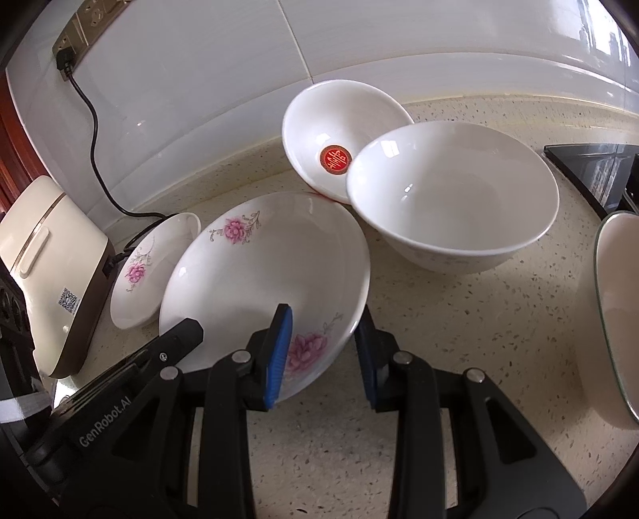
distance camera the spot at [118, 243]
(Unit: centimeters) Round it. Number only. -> 36
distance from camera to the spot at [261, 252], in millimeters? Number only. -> 175
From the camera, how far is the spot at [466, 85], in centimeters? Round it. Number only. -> 19
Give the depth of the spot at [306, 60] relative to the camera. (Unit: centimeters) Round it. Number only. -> 19
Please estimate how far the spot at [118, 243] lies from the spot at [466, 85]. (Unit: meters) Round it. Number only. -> 0.61
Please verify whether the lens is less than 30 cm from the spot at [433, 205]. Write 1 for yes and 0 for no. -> 1
